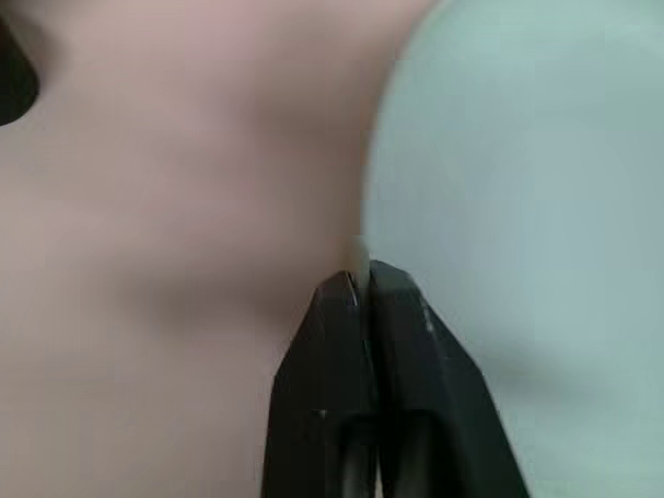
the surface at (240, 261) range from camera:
4.9 inches
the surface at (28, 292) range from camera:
4.4 inches
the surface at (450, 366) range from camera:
2.6 inches
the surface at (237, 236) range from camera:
5.0 inches
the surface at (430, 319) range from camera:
2.8 inches
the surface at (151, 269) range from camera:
4.7 inches
